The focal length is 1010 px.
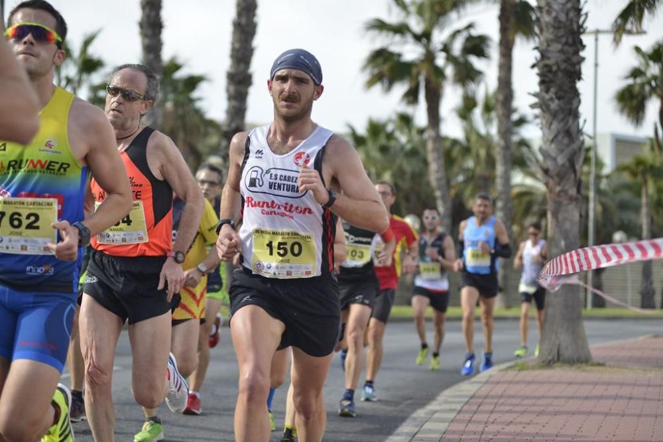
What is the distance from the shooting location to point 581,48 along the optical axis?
12500mm

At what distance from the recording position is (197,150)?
109ft

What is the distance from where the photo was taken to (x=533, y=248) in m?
17.5

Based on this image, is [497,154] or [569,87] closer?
[569,87]

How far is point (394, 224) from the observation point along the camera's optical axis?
38.1 feet

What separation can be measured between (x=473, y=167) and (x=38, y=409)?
3865 cm

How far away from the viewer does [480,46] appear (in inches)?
1240

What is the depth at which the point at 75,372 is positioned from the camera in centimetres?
732

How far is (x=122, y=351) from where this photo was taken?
1334 centimetres

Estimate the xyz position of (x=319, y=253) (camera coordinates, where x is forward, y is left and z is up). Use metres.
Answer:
(5.21, 0.06, -0.17)

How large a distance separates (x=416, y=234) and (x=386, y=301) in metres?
1.61

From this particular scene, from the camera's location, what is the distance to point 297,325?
5105mm

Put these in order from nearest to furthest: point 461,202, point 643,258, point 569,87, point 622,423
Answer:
point 643,258 < point 622,423 < point 569,87 < point 461,202

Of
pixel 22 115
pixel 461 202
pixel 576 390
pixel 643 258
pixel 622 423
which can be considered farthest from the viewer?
pixel 461 202

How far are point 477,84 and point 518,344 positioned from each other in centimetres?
1482

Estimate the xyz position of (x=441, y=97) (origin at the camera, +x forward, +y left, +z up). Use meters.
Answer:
(31.92, -3.46, 3.89)

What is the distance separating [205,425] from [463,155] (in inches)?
1372

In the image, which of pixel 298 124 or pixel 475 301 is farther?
pixel 475 301

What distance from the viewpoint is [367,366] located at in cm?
1000

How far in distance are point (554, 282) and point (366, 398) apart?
2156 mm

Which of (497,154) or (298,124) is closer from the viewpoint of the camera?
(298,124)

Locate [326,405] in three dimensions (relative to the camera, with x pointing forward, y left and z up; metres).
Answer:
(9.44, 0.05, -1.72)

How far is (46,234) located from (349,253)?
5.72 meters
